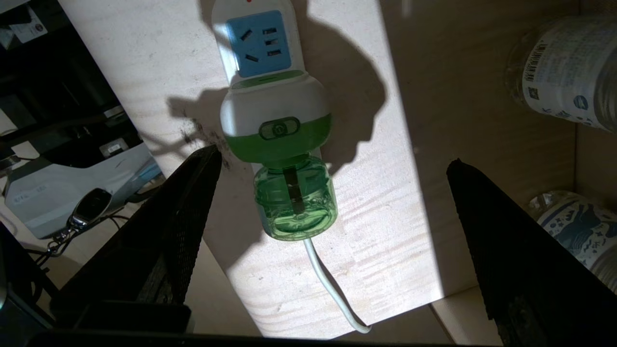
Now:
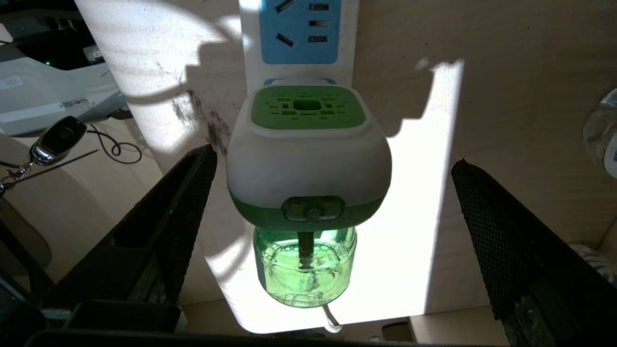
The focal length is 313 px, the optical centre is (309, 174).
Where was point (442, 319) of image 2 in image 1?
[462, 300]
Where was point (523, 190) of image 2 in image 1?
[482, 149]
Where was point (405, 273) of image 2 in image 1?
[409, 253]
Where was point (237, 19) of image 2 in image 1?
[218, 56]
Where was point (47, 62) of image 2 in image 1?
[70, 165]
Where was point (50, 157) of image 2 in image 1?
[84, 223]
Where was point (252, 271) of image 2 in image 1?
[271, 280]
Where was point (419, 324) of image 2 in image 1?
[441, 307]
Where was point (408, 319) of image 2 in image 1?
[429, 305]
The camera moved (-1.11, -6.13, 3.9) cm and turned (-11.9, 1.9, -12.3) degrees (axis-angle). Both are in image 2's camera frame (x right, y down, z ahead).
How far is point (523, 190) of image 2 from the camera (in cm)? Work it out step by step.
Match in image 1: (482, 149)
Lens distortion: small
Corrected for the turn = (482, 149) rotated by (11.9, -1.9, 12.3) degrees = (481, 121)
Parallax in y = 121 - 190 = -69 px
Pixels from centre = 121 - 174 = -53 px
Depth = (focal length * move down - pixels from centre * move ahead) / parallax = (313 * (-6.13) - (-53) * 3.9) / (-69) = (-1918.69 - (-206.7)) / (-69) = -1711.99 / (-69) = 24.8 cm
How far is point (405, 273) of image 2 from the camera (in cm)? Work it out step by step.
Match in image 1: (409, 253)
Lens distortion: small
Corrected for the turn = (409, 253) rotated by (11.9, -1.9, 12.3) degrees = (383, 204)
Parallax in y = 204 - 273 = -69 px
Pixels from centre = 204 - 174 = 30 px
Depth = (focal length * move down - pixels from centre * move ahead) / parallax = (313 * (-6.13) - 30 * 3.9) / (-69) = (-1918.69 - 117) / (-69) = -2035.69 / (-69) = 29.5 cm
